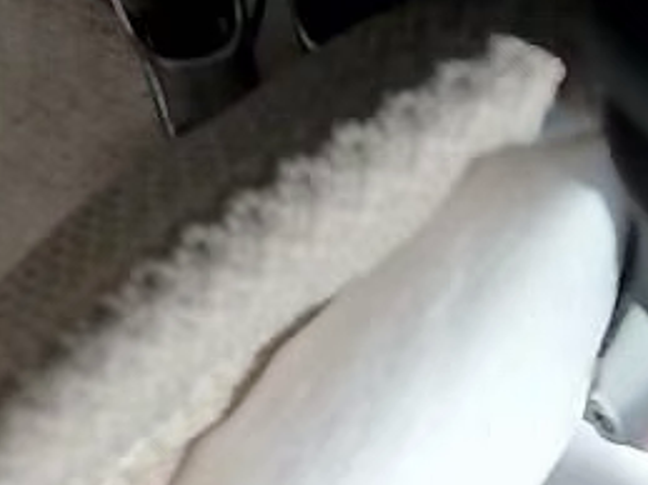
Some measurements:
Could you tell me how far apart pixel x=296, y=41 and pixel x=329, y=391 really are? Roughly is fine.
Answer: around 34 mm
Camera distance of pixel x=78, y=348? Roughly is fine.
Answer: around 67 mm
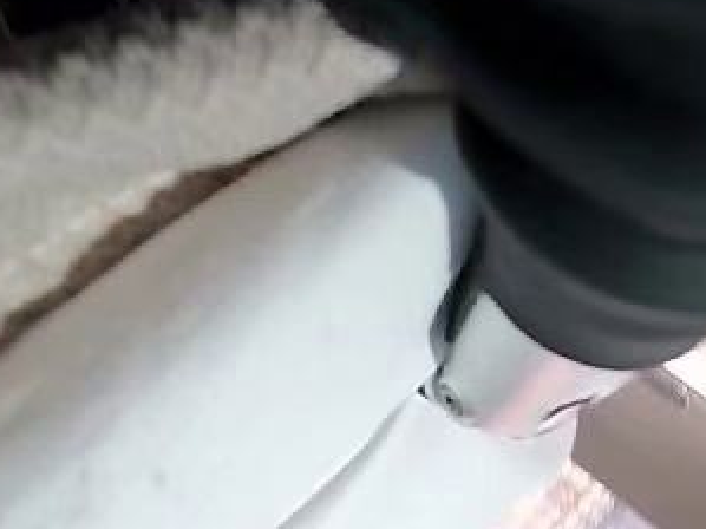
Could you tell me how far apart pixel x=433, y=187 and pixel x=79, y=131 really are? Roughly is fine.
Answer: around 35 mm
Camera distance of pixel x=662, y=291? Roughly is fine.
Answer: around 73 mm
